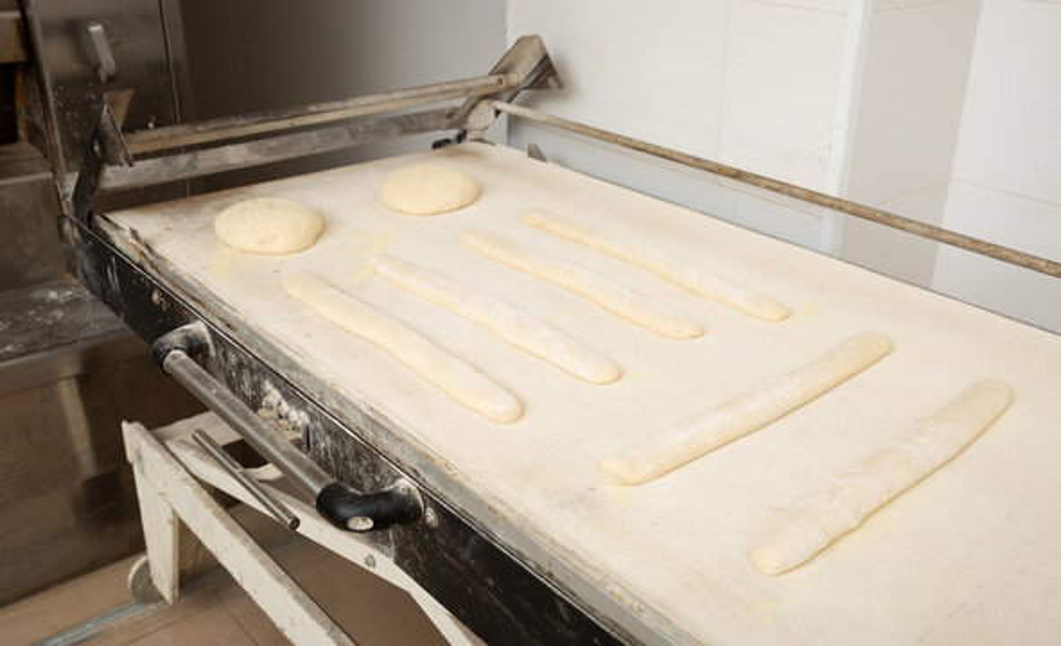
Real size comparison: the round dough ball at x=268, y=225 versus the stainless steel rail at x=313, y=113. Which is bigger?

stainless steel rail

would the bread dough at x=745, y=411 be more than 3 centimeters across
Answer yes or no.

yes

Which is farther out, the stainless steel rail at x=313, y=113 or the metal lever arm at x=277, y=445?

stainless steel rail

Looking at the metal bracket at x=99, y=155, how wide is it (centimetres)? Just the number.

8

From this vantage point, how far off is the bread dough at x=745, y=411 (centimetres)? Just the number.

203

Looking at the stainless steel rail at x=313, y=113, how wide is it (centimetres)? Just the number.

3

